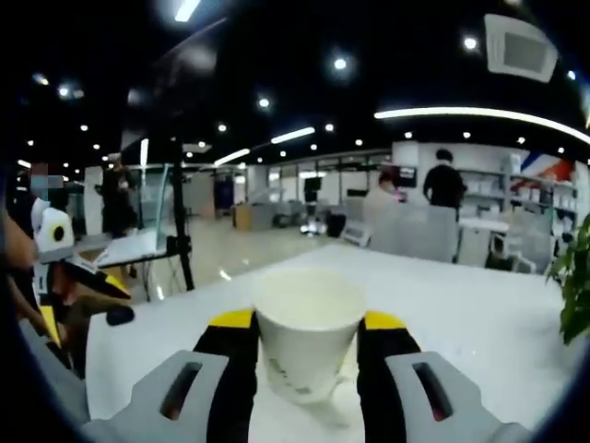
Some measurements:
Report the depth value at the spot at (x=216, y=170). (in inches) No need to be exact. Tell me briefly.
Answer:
The spot at (x=216, y=170) appears at a camera distance of 221 in.
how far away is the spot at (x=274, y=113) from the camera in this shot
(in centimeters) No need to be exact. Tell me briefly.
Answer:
Looking through the camera, the spot at (x=274, y=113) is about 353 cm away.
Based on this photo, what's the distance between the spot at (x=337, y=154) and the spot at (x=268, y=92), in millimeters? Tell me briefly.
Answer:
The spot at (x=337, y=154) and the spot at (x=268, y=92) are 3571 mm apart.
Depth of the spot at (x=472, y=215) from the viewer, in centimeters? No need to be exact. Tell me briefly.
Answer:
The camera sees the spot at (x=472, y=215) at a depth of 319 cm.
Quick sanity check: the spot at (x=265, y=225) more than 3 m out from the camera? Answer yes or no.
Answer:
Yes
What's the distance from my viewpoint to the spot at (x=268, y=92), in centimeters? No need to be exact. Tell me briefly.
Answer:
In this image, the depth of the spot at (x=268, y=92) is roughly 276 cm.
